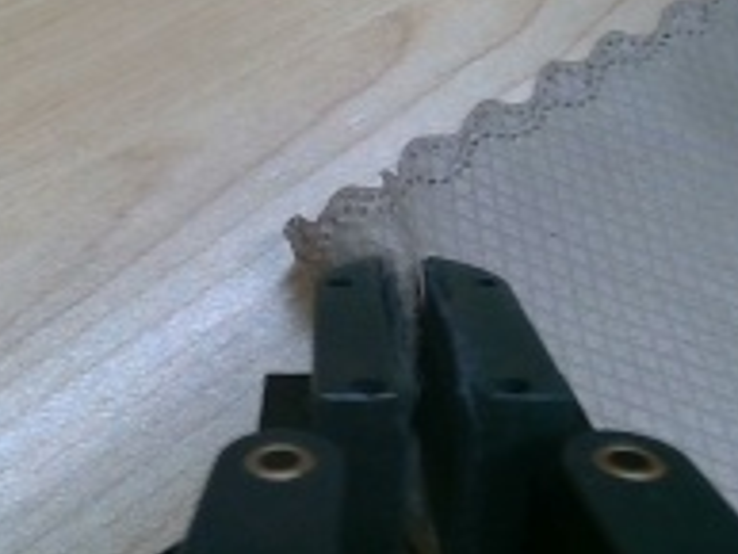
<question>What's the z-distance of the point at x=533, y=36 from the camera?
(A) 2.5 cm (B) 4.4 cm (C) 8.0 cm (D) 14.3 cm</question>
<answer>D</answer>
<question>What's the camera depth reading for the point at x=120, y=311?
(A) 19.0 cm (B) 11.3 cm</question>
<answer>B</answer>
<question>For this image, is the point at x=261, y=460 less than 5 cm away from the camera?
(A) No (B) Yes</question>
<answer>A</answer>
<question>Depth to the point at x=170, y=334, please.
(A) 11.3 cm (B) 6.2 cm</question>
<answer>A</answer>
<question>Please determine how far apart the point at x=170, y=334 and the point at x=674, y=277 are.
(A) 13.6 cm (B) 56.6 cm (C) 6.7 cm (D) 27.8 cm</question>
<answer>C</answer>
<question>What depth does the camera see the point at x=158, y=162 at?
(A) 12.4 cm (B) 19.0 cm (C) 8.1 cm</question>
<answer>A</answer>
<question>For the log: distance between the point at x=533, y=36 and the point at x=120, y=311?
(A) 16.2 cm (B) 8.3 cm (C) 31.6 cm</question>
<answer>B</answer>
